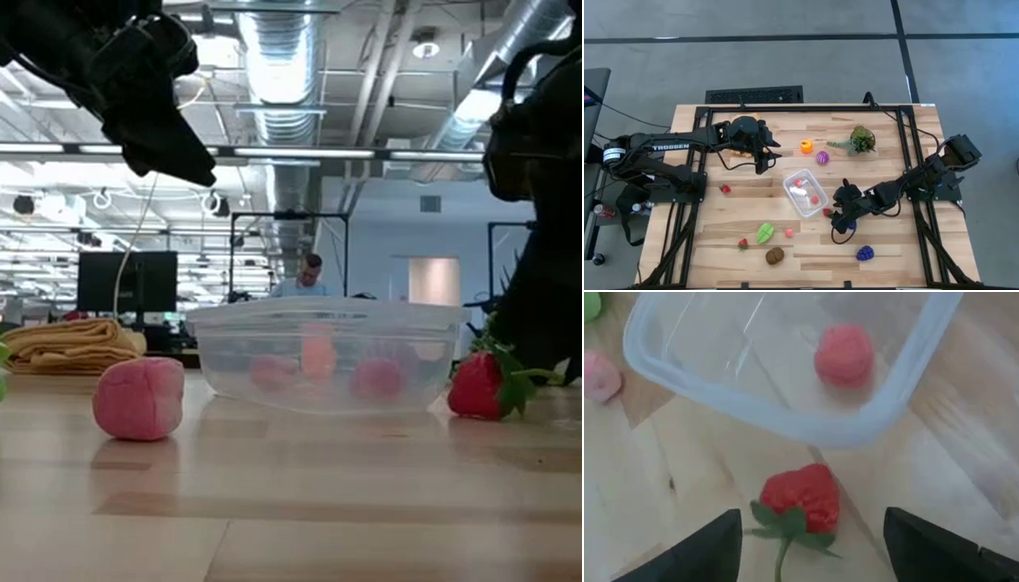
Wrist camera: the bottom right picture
Query: How far apart are the fingertips and the red strawberry at (802, 495), in meters? Use a full sentence.
Result: The distance separating the red strawberry at (802, 495) from the fingertips is 0.013 metres.
